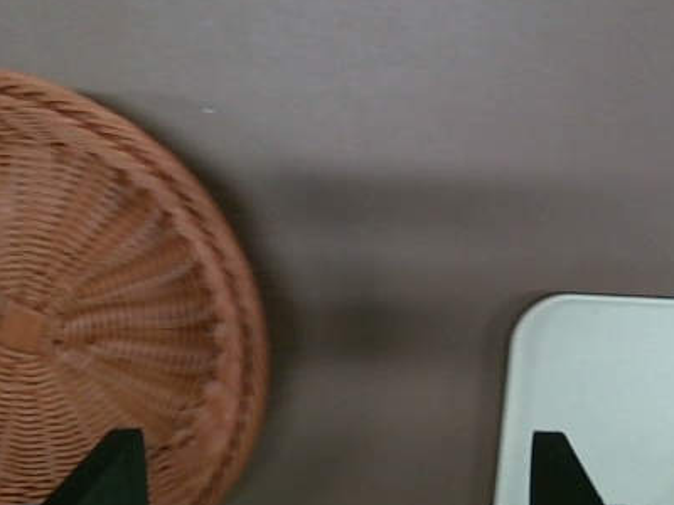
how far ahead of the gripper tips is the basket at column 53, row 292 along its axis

Approx. 21.4 centimeters.

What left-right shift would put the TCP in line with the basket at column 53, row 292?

18.3 centimeters to the left, roughly.

